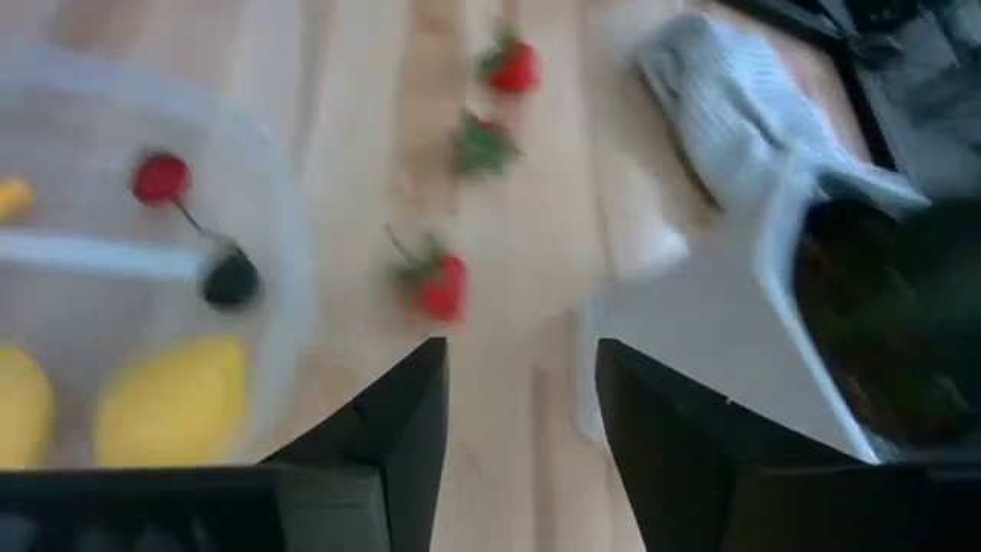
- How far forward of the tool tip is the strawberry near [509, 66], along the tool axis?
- 25.6 centimeters.
